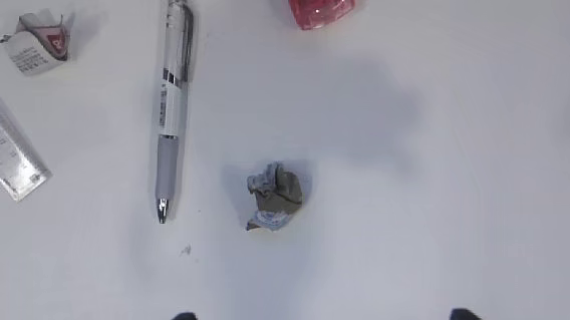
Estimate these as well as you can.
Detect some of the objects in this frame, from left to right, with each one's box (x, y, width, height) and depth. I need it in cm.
1. clear plastic ruler: [0, 100, 51, 102], 32.4 cm
2. white and gray pen: [156, 0, 38, 224], 30.1 cm
3. crumpled gray paper: [246, 163, 57, 68], 29.4 cm

